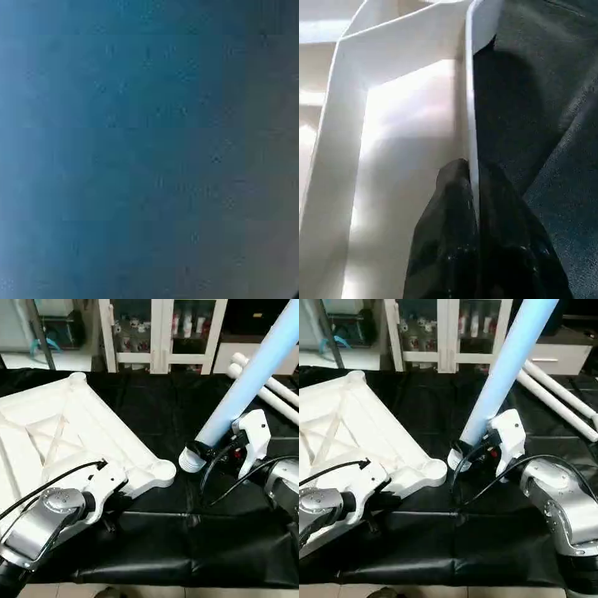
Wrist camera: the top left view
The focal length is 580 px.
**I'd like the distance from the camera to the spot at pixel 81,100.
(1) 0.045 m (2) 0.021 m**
(1)

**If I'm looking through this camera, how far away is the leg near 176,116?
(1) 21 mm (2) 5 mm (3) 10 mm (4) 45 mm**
(4)

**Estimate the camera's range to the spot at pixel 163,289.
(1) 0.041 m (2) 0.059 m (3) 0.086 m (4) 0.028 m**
(2)

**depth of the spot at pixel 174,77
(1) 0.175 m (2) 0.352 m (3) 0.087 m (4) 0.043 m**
(4)

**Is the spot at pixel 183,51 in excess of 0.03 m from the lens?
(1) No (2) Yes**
(2)

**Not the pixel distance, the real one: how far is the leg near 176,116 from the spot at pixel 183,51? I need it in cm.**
0.6 cm

